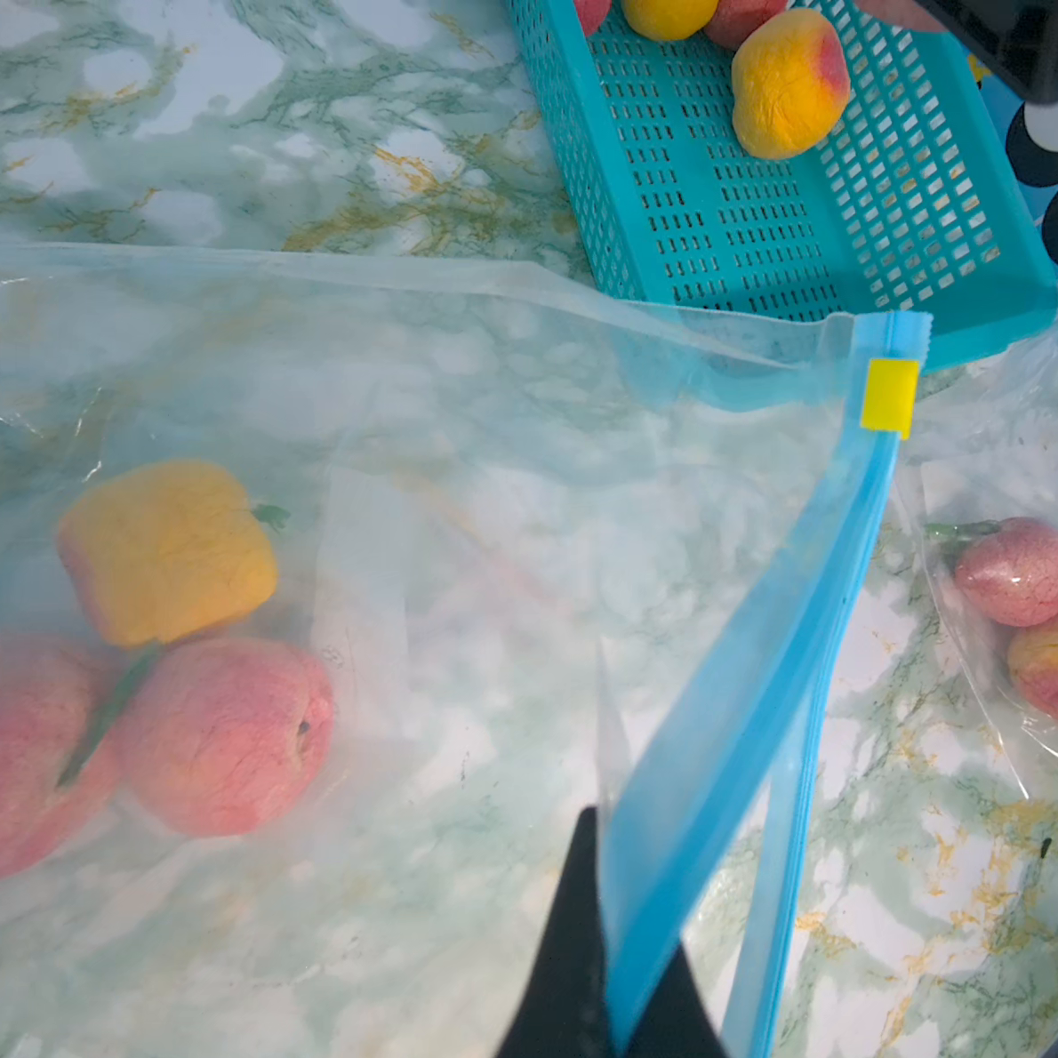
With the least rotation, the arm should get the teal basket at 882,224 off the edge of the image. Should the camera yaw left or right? left
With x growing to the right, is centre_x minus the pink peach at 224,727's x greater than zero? yes
